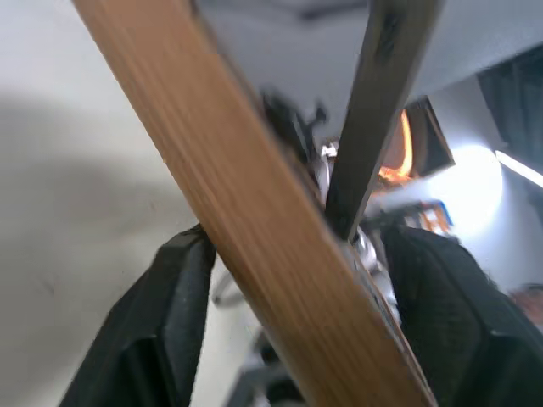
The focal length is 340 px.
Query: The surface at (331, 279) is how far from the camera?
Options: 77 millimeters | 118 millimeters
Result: 77 millimeters
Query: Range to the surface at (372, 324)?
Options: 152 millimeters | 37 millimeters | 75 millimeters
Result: 75 millimeters
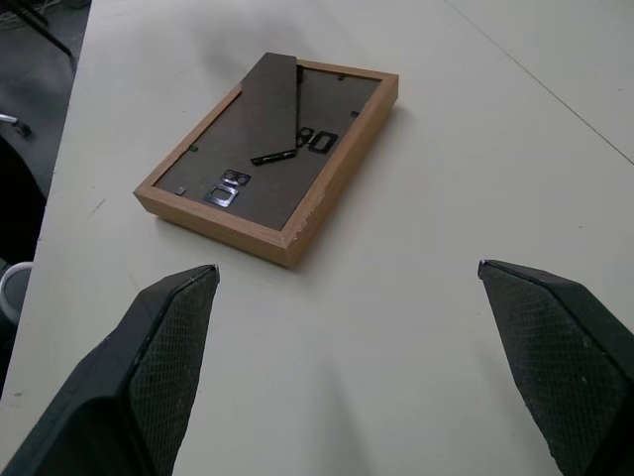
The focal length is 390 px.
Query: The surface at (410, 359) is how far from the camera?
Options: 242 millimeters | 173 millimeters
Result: 173 millimeters
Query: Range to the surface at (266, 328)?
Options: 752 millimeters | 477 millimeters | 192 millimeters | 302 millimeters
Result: 192 millimeters
